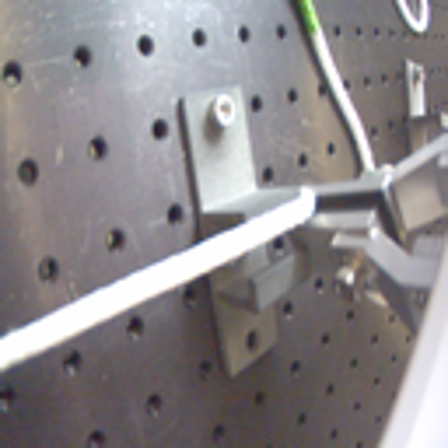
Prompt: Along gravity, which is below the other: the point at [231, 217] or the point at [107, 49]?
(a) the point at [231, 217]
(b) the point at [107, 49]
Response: (b) the point at [107, 49]

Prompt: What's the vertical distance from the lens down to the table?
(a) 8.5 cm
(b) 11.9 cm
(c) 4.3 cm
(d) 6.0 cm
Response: (b) 11.9 cm

